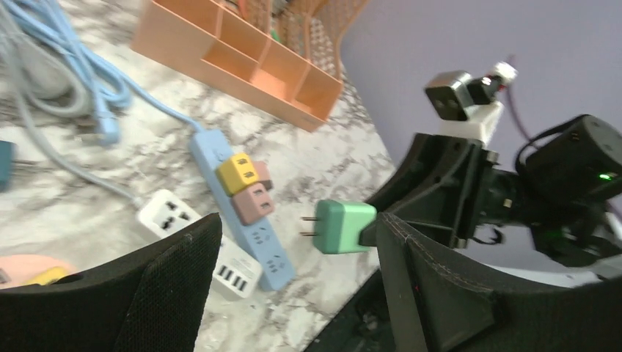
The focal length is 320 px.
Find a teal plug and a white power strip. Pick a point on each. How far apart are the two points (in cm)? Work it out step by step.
Teal plug: pixel (342, 219), depth ~ 25.0 cm
White power strip: pixel (165, 215), depth ~ 34.3 cm
Offset in the image plane ~ 18.3 cm
Depth offset = 34.3 - 25.0 = 9.3 cm
Total distance = sqrt(offset in the image plane**2 + depth offset**2) = sqrt(18.3**2 + 9.3**2) = 20.5 cm
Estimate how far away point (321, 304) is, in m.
0.485
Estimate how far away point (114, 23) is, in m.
0.414
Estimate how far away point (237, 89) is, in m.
0.497
